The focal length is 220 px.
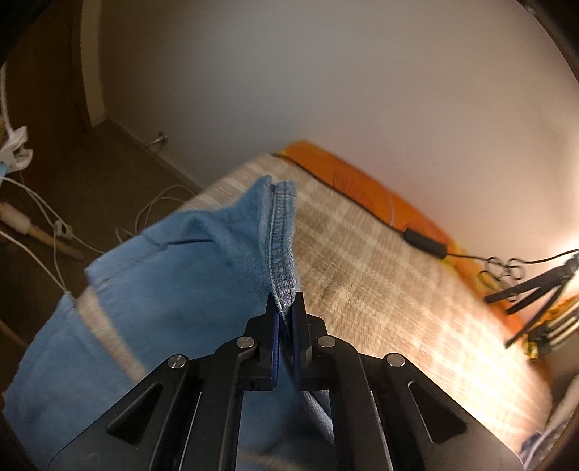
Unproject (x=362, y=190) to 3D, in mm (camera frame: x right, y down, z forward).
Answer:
(109, -70, 300)

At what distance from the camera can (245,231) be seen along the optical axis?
185 millimetres

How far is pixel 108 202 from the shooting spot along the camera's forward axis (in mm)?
577

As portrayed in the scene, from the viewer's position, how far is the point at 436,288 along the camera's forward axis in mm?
223

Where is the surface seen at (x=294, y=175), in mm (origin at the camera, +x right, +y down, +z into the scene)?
(11, -83, 278)

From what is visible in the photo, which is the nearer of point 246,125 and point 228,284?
point 228,284

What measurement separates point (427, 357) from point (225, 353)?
20.9cm

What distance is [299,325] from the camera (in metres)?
0.088

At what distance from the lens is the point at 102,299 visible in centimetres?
13.2

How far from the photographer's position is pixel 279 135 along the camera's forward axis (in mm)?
379

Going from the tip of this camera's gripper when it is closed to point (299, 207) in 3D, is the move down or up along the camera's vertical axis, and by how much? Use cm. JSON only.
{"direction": "up", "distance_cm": 7.1}

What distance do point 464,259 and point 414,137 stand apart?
0.662ft

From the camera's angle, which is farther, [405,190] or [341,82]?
[405,190]

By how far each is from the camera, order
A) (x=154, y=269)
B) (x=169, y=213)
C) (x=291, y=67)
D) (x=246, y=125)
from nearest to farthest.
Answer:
(x=154, y=269) < (x=291, y=67) < (x=246, y=125) < (x=169, y=213)

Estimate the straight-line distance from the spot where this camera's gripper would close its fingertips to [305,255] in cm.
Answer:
8.5

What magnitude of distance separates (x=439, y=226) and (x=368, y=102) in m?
0.216

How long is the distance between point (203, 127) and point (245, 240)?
0.438 m

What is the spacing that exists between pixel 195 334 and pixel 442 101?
14.30 inches

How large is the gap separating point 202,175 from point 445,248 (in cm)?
61.1

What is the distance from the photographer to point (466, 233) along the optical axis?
0.260m

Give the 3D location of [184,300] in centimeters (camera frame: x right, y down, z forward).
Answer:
(-7.7, 4.6, 15.3)

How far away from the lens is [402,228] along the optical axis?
0.891 ft

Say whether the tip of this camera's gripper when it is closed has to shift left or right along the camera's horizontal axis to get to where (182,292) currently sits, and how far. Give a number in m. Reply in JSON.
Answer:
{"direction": "left", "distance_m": 0.080}

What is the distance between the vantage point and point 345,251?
22.5cm

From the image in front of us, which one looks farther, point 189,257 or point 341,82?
point 341,82

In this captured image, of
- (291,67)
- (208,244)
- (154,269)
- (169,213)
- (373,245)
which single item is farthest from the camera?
(169,213)

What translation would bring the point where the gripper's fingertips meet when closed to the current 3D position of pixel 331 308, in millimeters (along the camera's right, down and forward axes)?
(40, 24, 54)
